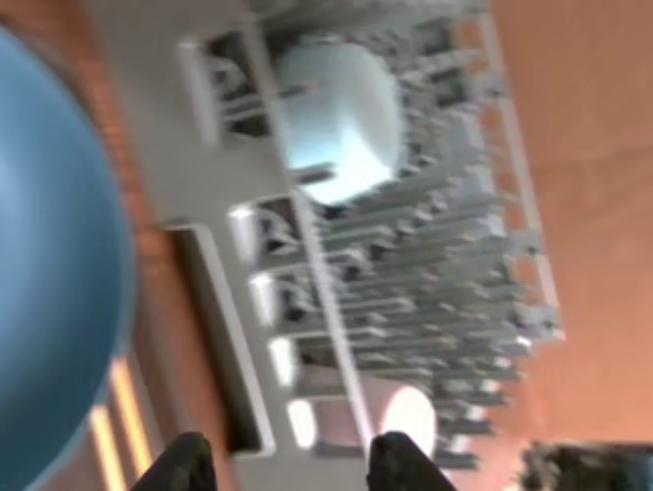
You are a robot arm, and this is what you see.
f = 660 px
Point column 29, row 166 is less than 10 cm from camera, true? No.
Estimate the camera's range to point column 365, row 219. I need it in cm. About 57.7 cm.
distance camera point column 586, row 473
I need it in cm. About 248.2 cm.
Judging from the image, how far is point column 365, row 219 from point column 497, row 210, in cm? About 25.9 cm.
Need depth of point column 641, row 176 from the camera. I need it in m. About 0.854 m.
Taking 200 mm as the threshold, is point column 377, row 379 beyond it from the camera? Yes.
